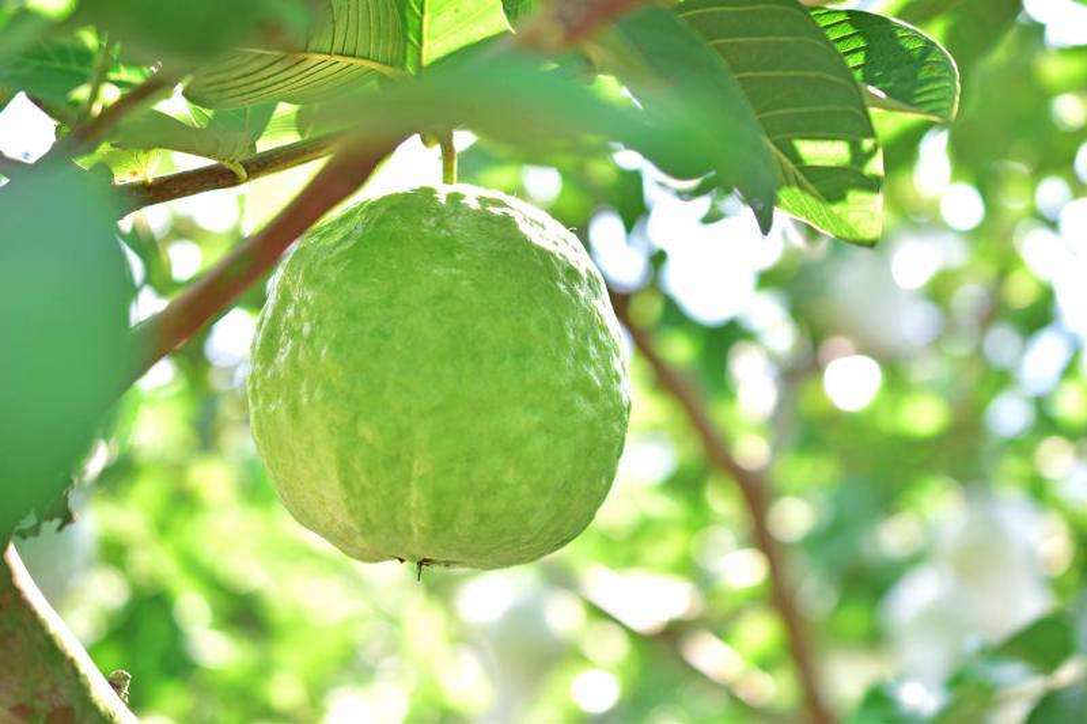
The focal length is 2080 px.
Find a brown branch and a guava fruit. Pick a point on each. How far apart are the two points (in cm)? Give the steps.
Brown branch: pixel (253, 256), depth ≈ 49.6 cm
Guava fruit: pixel (439, 381), depth ≈ 46.9 cm
Difference in the image plane ≈ 5.4 cm
Depth difference = 49.6 - 46.9 = 2.7 cm
Straight-line distance = √(difference in the image plane² + depth difference²) = √(5.4² + 2.7²) = 6.0 cm
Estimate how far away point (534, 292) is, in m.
0.492
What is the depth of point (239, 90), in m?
0.461
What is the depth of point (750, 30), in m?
0.476
